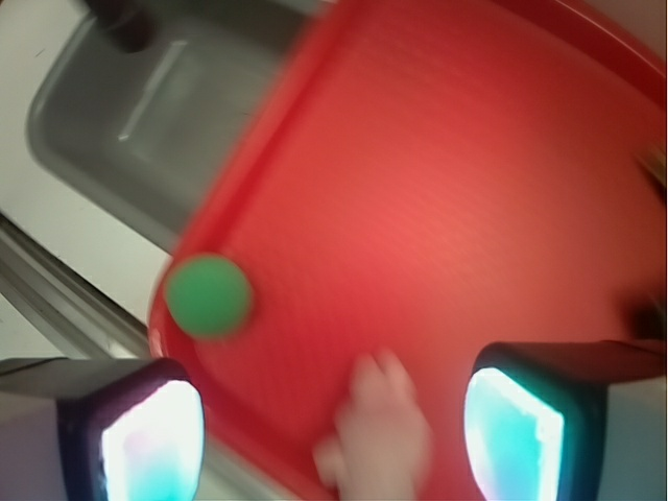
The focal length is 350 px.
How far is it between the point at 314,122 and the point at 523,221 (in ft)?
0.483

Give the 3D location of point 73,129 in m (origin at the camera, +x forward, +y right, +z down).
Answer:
(0.244, -0.182, -0.094)

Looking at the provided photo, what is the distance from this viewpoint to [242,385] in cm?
22.3

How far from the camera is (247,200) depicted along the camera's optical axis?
226 mm

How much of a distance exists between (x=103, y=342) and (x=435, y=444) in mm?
233

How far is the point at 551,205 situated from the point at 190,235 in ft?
0.752

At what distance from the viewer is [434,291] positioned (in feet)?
0.701

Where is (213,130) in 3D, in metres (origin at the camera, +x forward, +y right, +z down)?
(0.236, -0.072, -0.086)

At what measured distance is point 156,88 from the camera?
240 mm

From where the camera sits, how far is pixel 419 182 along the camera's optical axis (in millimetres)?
218

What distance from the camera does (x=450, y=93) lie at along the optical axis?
0.218 m

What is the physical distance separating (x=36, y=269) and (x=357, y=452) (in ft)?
0.853

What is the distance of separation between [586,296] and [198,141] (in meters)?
0.275

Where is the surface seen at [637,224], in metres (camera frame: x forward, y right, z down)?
(0.205, 0.208, -0.020)

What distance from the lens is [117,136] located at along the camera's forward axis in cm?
24.1

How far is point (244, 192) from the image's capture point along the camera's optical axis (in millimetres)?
224

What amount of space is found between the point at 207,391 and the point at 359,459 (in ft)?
0.342

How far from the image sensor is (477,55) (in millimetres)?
217
